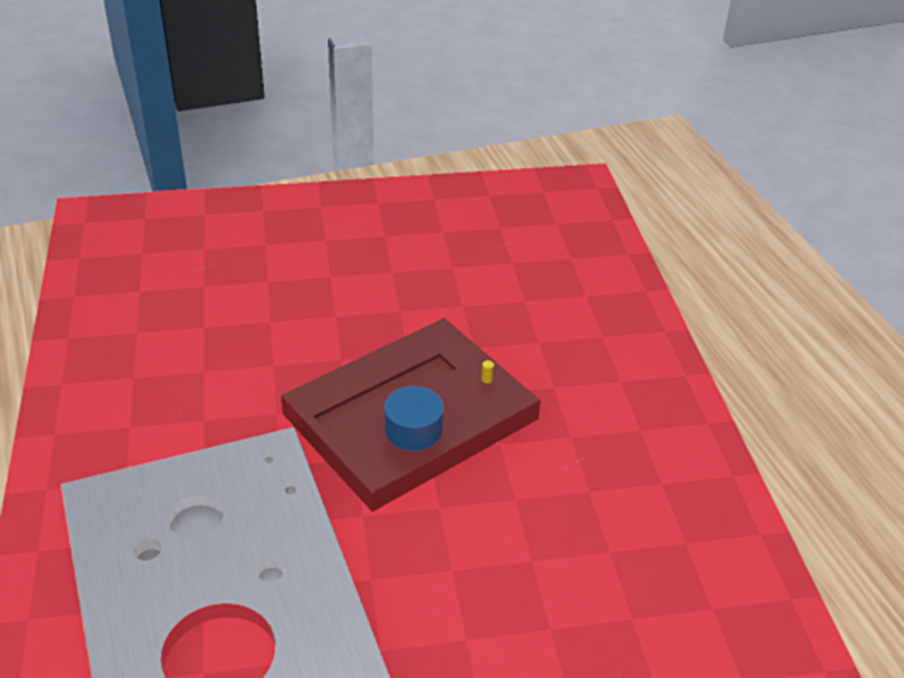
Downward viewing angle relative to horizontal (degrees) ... 41 deg
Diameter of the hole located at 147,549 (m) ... 0.014 metres
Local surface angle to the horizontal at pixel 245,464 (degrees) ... 0 deg
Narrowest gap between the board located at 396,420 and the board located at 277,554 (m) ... 0.005 metres
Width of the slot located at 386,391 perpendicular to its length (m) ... 0.017 metres
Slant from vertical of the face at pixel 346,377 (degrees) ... 90 deg
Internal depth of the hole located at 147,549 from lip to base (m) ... 0.008 metres
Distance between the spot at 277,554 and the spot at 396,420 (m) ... 0.097 metres
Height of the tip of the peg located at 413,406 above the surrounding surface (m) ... 0.019 metres
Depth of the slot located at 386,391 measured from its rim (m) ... 0.003 metres
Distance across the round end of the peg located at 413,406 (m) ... 0.033 metres
